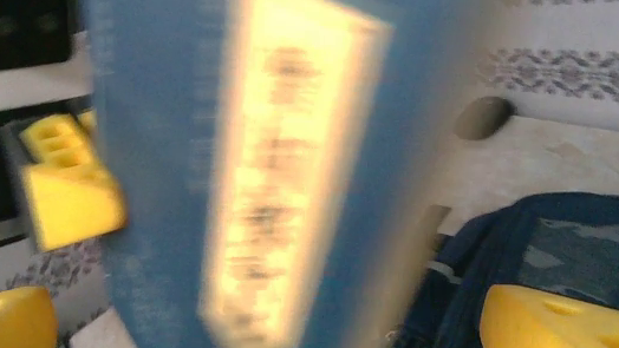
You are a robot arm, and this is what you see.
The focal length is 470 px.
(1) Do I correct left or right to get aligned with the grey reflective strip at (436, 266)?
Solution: Right.
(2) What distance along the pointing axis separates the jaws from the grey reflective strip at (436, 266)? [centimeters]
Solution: 29.5 cm.
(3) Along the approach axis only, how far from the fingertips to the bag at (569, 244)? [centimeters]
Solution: 26.5 cm.
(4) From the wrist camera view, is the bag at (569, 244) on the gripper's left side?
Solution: No.
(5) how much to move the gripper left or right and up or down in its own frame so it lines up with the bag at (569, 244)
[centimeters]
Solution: Right 27.7 cm, down 20.1 cm.
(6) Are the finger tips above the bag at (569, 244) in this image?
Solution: No.
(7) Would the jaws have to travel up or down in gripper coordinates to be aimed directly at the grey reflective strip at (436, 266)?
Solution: Down.
